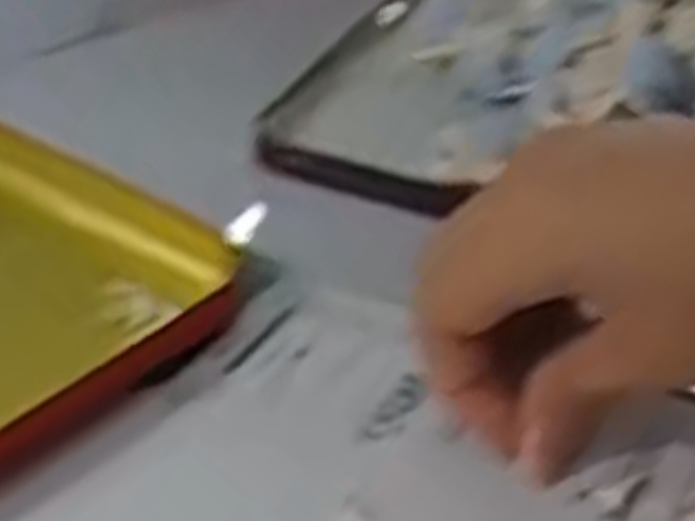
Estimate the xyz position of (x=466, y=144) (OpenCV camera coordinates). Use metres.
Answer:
(0.036, -0.035, 0.447)

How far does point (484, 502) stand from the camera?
1.151ft

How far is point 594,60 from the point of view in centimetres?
47.2

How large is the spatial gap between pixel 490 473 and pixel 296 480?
1.89 inches

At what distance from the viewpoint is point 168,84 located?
624 mm

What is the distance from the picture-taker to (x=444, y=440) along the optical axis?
1.174ft

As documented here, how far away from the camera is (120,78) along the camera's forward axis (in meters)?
0.630

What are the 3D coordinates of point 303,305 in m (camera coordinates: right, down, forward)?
(-0.012, 0.013, 0.408)

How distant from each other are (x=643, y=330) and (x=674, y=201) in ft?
0.179

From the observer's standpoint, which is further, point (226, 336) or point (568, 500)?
point (226, 336)

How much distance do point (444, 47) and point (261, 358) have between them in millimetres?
181

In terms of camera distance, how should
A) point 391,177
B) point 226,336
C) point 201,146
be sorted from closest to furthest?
1. point 226,336
2. point 391,177
3. point 201,146

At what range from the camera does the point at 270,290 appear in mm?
415

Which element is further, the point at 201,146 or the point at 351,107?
the point at 201,146

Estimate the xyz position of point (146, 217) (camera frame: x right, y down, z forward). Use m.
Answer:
(-0.059, -0.013, 0.428)

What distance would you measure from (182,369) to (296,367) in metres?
0.031

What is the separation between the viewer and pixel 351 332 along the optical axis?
0.398 meters

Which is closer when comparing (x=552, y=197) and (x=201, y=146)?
(x=552, y=197)

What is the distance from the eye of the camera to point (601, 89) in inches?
18.43

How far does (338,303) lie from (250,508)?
0.280ft

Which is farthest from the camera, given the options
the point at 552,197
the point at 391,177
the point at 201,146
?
the point at 201,146

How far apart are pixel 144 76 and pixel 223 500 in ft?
1.055

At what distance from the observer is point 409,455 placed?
0.354 m
